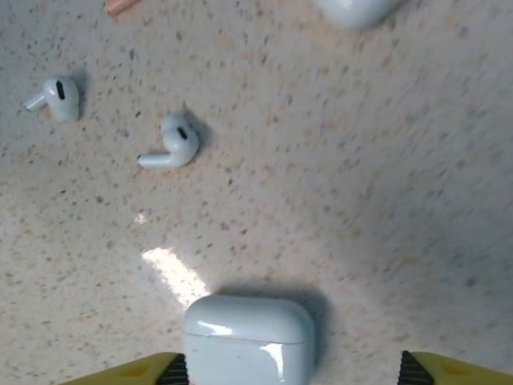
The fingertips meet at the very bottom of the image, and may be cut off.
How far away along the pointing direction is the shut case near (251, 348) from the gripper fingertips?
0.048 m forward.
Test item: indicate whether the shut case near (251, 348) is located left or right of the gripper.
Left, that's it.
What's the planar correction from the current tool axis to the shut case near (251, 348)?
Move the gripper 0.017 m left and 0.039 m down.
